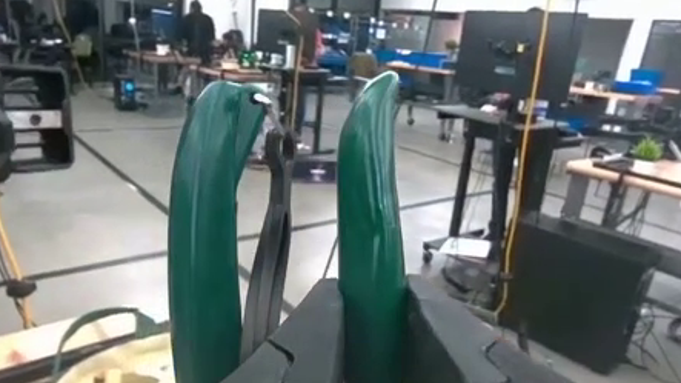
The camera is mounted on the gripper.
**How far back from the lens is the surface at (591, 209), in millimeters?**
2770

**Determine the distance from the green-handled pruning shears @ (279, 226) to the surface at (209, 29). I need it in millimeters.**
6199

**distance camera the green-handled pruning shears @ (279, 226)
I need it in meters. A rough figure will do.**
0.11

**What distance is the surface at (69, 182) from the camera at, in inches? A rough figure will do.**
155

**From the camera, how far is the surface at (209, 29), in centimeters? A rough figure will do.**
581

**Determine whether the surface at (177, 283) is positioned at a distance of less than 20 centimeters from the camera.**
Yes

